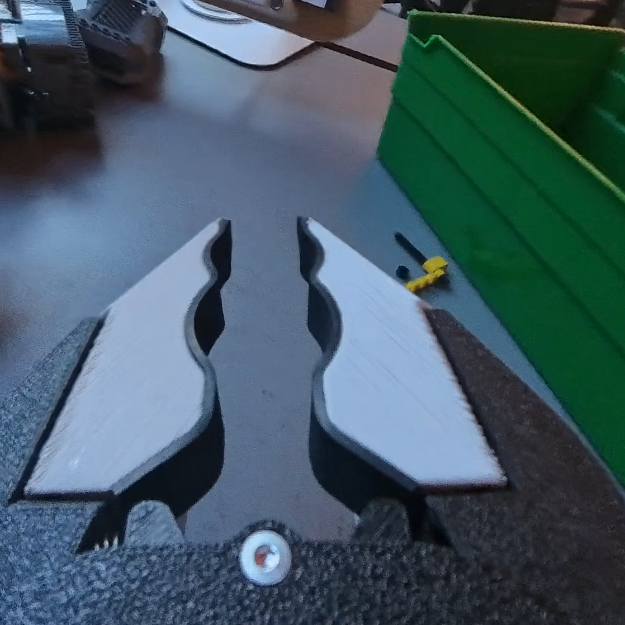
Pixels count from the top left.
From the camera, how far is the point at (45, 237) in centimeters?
~23.0 centimetres

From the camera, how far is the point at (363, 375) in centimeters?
~8.3 centimetres

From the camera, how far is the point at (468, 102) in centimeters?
~25.8 centimetres

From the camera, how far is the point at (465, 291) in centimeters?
~29.1 centimetres

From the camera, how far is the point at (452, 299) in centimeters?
~28.4 centimetres

